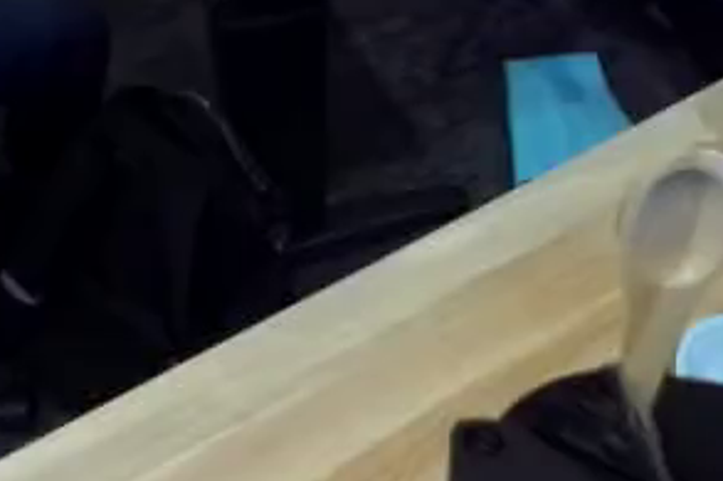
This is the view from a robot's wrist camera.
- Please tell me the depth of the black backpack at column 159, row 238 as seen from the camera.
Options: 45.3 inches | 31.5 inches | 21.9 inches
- 45.3 inches
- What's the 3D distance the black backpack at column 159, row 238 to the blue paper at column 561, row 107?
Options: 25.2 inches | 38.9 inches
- 38.9 inches
